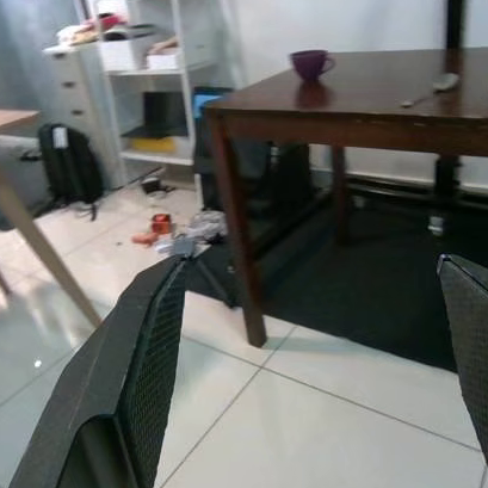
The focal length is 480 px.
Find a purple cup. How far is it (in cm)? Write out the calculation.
Location: (310, 63)
Endpoints: (297, 72), (326, 50)
Apparent span = √((326 − 297)² + (72 − 50)²) = 36 px
True span ≈ 8.1 cm
Distance = focal length × true span ÷ apparent span = 480 × 8.1 ÷ 36 = 108.0 cm
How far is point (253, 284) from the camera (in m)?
1.184
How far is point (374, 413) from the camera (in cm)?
101.8
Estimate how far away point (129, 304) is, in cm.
8.7
